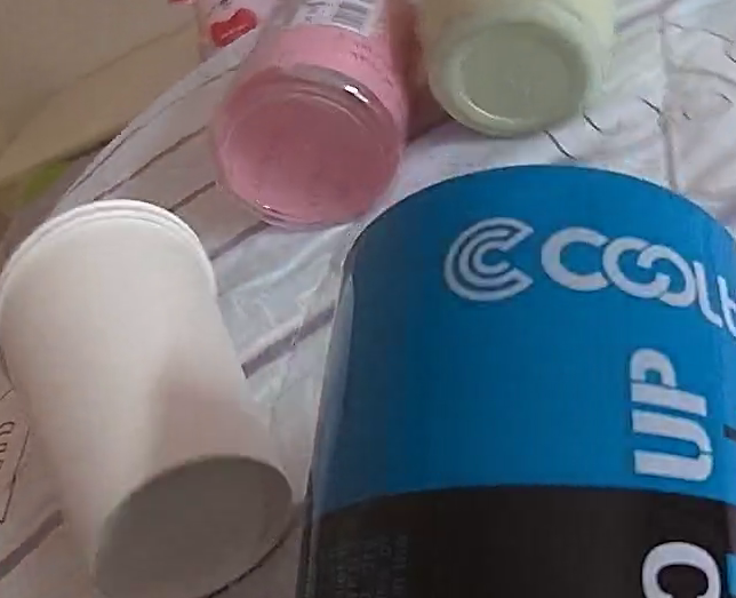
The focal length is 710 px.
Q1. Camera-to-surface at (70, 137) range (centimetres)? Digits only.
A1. 140.9

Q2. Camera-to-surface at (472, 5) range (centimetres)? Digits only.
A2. 21.8

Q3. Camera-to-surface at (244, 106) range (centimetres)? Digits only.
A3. 22.9

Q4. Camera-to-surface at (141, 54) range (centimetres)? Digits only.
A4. 158.3

